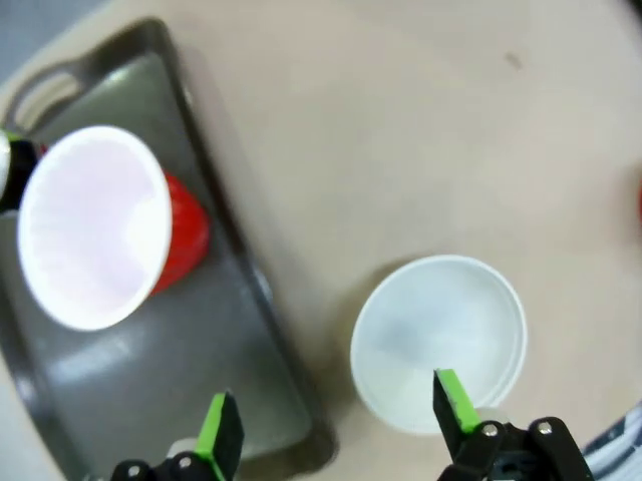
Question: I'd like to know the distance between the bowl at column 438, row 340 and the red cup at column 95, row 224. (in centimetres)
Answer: 23.9 cm

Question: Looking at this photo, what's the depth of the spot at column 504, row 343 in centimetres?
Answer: 22.4 cm

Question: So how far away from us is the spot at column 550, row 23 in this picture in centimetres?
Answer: 24.0 cm

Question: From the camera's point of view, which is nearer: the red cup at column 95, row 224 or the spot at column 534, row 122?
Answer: The red cup at column 95, row 224

